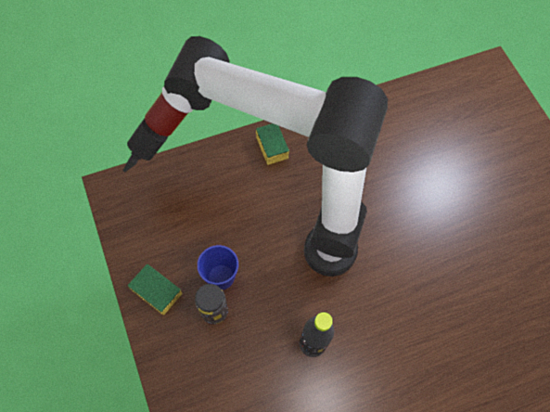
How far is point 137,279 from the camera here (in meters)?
1.176

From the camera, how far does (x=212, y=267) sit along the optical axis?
47.92 inches

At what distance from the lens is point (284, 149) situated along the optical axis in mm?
1310

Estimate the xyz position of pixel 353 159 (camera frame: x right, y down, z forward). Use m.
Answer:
(0.112, -0.066, 0.756)

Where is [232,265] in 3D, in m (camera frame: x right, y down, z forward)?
(-0.095, 0.134, 1.193)

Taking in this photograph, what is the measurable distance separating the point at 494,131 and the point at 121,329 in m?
1.509

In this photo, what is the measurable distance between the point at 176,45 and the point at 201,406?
1.978 m

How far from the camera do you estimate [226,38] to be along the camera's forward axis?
2663 millimetres

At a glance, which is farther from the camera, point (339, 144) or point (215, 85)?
point (215, 85)

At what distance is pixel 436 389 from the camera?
1.121 metres

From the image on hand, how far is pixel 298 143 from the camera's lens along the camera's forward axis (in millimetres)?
1366

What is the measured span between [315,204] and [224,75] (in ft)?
1.522

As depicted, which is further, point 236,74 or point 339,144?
point 236,74

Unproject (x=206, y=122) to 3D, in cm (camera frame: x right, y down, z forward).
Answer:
(-31.2, -38.2, 246.2)

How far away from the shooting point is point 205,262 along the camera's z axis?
1170 mm

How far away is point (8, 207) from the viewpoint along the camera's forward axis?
2268mm

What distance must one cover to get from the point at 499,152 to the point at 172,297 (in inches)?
35.21

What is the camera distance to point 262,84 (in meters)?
0.866

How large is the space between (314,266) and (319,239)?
149mm

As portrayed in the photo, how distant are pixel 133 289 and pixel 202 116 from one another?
1.435m
